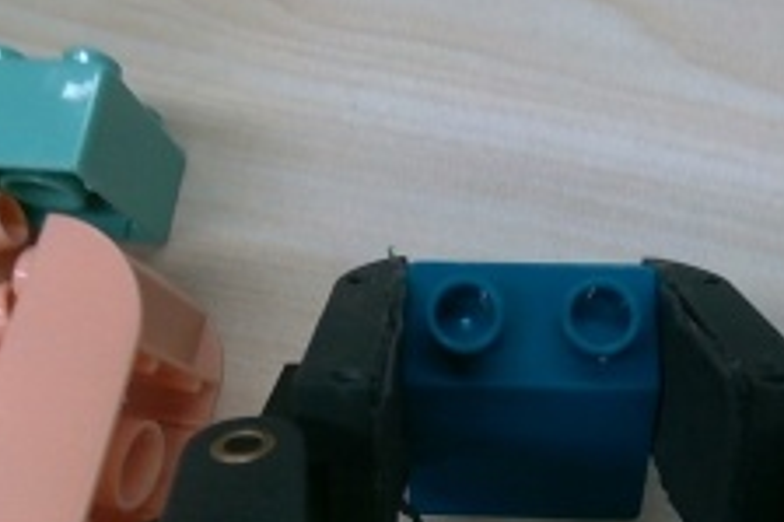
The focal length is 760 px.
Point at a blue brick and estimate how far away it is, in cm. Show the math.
Location: (530, 334)
Edges: (530, 264), (530, 516)
Span in pixels = 516 - 264 = 252 px
Actual span ≈ 3.1 cm
Distance = focal length · actual span / span in pixels = 760 · 3.1 / 252 = 9.3 cm
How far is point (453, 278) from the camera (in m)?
0.091
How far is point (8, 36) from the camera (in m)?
0.160
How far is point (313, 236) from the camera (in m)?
0.141
